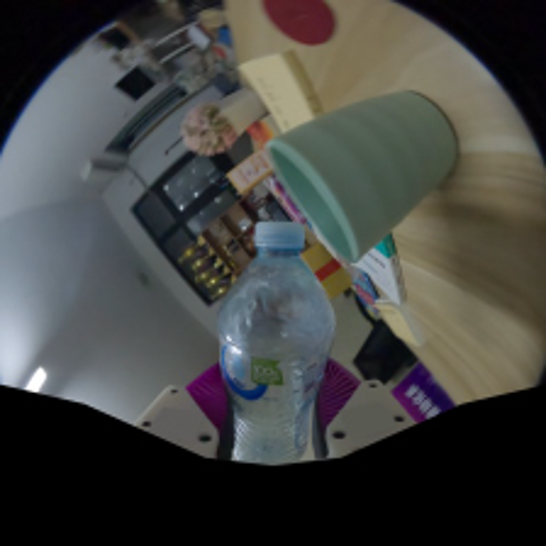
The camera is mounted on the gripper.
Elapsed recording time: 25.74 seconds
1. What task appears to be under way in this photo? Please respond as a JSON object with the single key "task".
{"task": "holding an object with a gripper"}
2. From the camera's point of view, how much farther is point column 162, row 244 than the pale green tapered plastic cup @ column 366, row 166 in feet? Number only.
10.8
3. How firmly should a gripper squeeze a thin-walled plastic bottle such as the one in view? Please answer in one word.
Gently
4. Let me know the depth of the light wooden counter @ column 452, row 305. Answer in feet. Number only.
0.6
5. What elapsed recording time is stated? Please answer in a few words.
25.74 seconds
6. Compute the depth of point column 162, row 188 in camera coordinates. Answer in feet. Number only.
10.1
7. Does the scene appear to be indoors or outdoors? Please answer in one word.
Indoors
